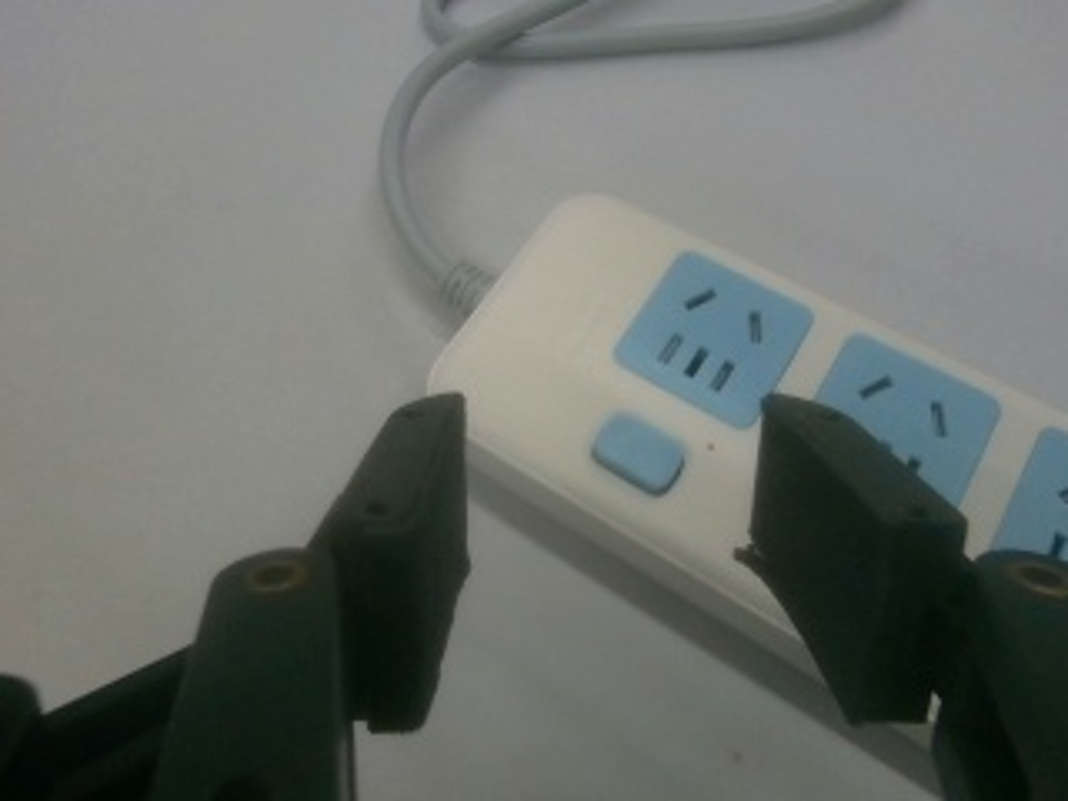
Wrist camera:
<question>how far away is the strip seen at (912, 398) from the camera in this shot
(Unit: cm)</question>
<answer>15.1 centimetres</answer>
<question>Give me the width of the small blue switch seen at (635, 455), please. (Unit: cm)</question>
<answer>1.3 centimetres</answer>
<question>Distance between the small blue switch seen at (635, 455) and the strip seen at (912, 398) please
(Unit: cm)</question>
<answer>5.9 centimetres</answer>
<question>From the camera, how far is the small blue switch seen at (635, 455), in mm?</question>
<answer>149 millimetres</answer>
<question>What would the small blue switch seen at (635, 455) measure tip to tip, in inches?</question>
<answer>0.7 inches</answer>
